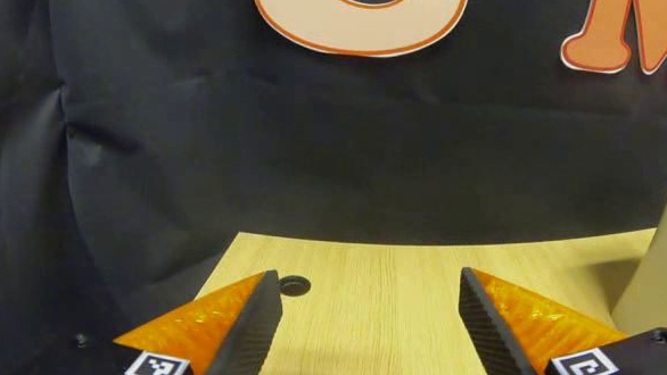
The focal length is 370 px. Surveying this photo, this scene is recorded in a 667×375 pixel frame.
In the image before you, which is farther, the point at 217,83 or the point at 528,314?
the point at 217,83

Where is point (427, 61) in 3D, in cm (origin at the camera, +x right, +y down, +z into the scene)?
(11.2, -16.9, 40.1)

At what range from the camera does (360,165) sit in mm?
519

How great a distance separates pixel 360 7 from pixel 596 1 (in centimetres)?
30.9

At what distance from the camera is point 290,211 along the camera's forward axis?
1.983 ft

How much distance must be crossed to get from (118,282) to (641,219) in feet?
3.178

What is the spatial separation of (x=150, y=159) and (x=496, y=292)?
47.8cm

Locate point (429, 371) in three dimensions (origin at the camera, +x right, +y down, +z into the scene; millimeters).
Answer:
(121, 298, 437)

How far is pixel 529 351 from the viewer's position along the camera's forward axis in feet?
0.285

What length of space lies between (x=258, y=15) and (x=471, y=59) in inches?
10.60

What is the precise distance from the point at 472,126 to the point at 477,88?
63 mm

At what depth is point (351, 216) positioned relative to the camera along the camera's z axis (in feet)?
1.954

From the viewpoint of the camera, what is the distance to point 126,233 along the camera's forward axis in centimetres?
50.0

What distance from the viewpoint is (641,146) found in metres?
0.438

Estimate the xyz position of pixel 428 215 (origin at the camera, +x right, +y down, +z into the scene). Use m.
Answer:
(0.152, 0.054, 0.575)

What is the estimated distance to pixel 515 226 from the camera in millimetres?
575

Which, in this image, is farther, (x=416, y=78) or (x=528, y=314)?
(x=416, y=78)

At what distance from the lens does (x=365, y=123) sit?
469 mm

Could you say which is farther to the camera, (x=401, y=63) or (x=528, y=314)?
(x=401, y=63)

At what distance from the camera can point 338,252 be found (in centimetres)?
64.4

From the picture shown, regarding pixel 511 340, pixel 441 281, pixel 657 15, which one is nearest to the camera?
pixel 511 340

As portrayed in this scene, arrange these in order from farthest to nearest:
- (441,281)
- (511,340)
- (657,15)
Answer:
1. (441,281)
2. (657,15)
3. (511,340)

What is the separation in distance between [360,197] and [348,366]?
0.293 m
